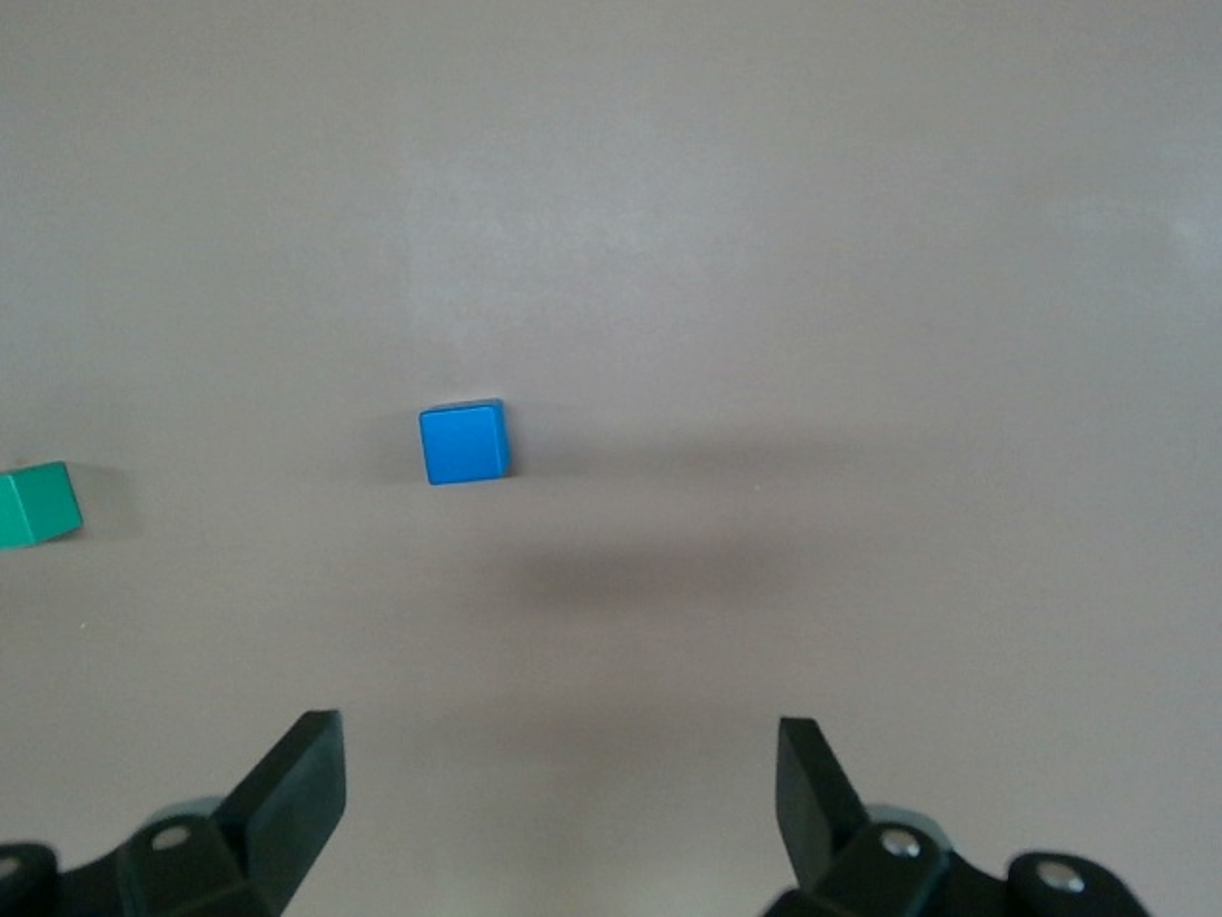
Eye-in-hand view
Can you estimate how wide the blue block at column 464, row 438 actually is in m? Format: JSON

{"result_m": 0.054}

